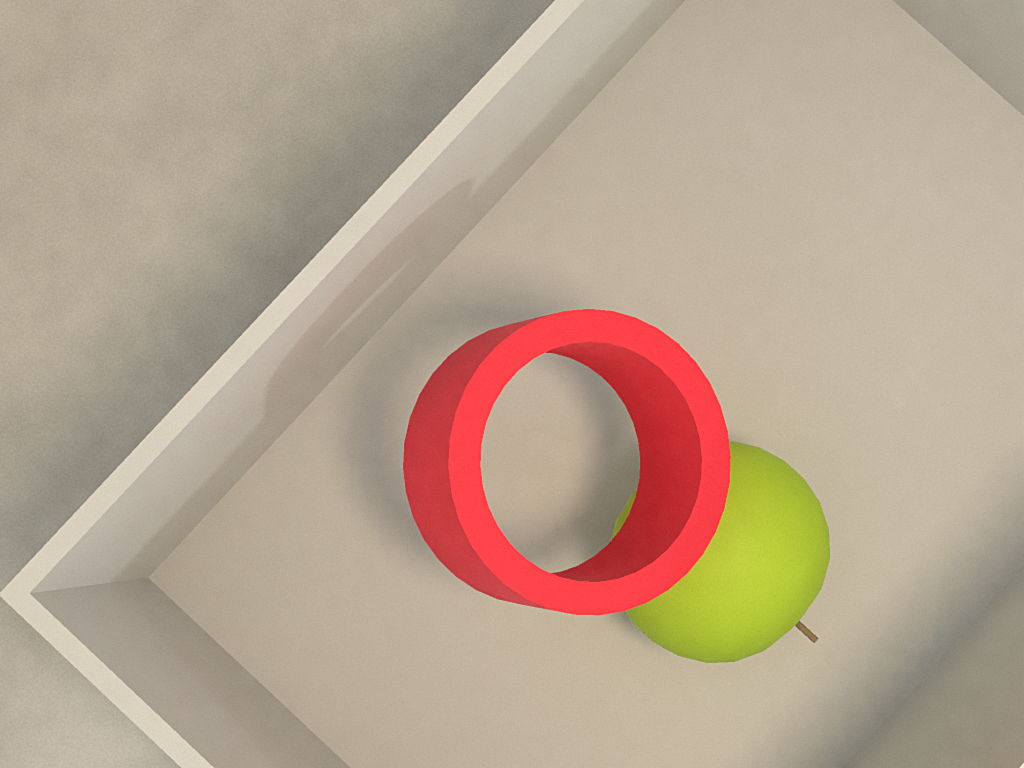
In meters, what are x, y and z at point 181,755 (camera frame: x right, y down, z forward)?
(-0.096, 0.108, 0.510)

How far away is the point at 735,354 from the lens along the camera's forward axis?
68.7 centimetres

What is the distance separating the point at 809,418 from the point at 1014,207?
4.61 inches

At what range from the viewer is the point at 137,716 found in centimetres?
51.1

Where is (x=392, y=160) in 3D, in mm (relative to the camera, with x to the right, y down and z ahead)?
(-48, -89, 697)

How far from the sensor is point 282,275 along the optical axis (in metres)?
0.69

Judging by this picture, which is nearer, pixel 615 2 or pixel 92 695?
pixel 615 2

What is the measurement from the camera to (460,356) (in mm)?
573

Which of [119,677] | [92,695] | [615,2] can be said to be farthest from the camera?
[92,695]

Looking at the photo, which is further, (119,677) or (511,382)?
(511,382)

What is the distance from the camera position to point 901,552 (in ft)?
2.23

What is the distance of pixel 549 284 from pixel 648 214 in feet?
0.16

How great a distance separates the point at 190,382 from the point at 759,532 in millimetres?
235

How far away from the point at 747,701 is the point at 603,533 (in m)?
0.09

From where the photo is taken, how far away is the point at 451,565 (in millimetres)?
576

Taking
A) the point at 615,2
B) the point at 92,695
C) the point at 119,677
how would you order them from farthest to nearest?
the point at 92,695, the point at 615,2, the point at 119,677

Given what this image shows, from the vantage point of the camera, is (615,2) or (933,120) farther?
(933,120)

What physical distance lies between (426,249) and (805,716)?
9.13 inches

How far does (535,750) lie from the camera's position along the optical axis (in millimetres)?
675

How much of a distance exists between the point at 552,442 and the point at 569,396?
19 mm

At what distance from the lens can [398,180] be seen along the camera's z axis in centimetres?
52.4

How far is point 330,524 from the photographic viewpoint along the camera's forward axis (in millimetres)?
682

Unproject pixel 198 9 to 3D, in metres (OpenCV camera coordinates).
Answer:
(-0.126, -0.150, 0.702)
